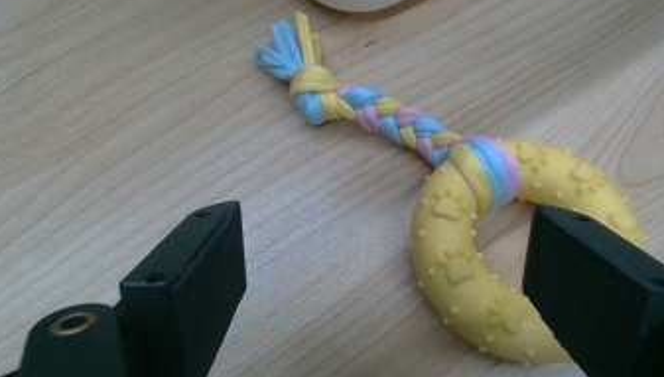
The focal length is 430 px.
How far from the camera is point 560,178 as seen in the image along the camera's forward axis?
0.130 m

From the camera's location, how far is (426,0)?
0.197 meters

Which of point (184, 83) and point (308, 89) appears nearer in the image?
point (308, 89)

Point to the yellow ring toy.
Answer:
[503, 265]

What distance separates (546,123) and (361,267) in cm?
9.3

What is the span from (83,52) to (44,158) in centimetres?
5.4

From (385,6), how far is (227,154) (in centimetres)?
9.3

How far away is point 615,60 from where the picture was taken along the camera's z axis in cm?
17.7

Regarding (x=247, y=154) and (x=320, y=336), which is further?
(x=247, y=154)

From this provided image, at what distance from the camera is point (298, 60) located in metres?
0.162

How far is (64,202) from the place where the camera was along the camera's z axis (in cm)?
15.6

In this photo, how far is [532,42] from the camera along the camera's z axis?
0.184m

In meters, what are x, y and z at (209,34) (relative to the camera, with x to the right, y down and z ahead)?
(-0.053, -0.067, 0.191)

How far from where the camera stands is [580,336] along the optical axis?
76 mm

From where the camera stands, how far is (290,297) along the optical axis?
0.448 feet

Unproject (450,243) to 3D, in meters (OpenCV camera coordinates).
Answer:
(0.033, 0.016, 0.119)

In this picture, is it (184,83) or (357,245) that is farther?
(184,83)

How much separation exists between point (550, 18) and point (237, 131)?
146 millimetres
